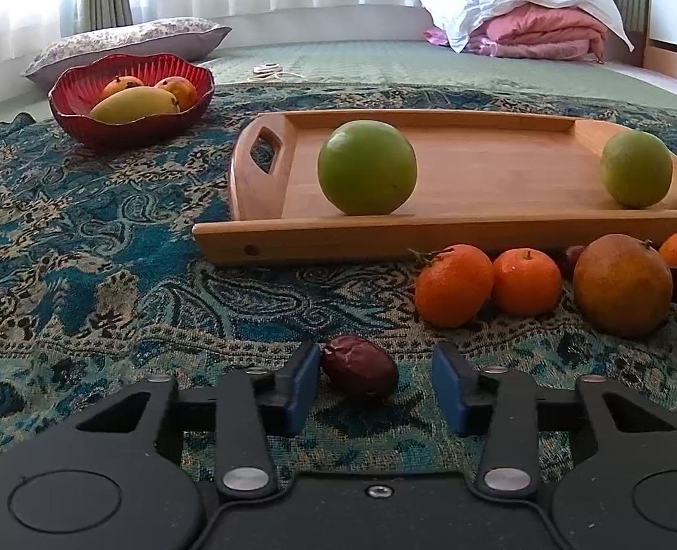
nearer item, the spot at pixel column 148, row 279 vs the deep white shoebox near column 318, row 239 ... not in the image
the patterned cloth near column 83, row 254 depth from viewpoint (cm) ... 24.8
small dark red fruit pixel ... column 359, row 366
